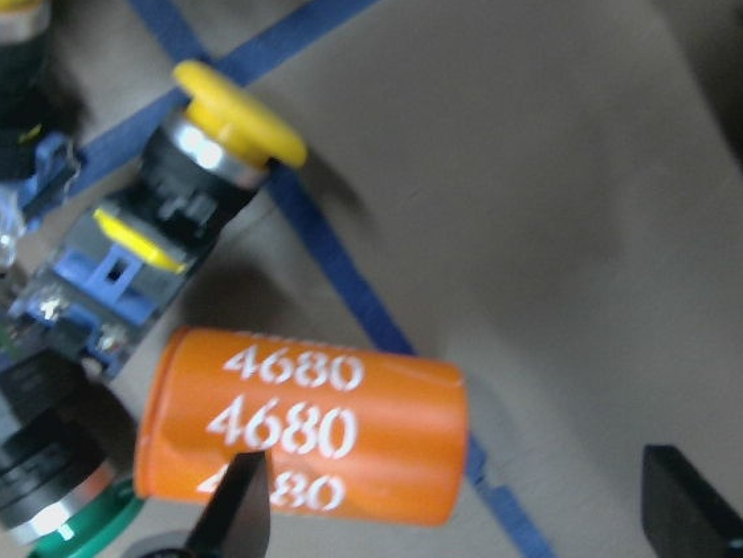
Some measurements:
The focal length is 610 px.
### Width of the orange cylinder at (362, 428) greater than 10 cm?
No

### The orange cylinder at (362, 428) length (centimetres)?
Around 8.1 cm

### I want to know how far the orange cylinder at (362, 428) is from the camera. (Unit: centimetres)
Around 15.5 cm

